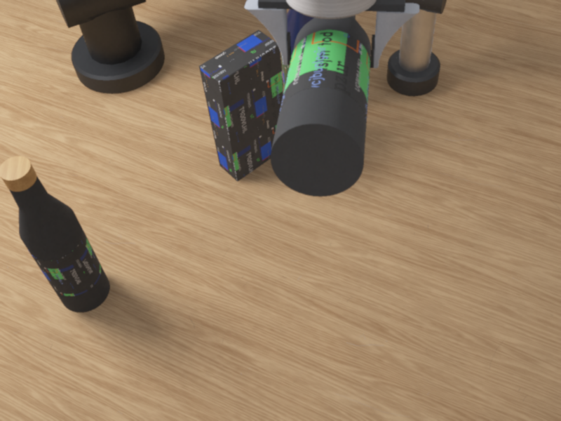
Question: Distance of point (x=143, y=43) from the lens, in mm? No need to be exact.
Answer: The depth is 1057 millimeters.

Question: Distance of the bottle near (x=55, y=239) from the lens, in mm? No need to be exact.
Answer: The depth is 714 millimeters.

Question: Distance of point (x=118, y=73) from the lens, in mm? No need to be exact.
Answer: The depth is 1021 millimeters.

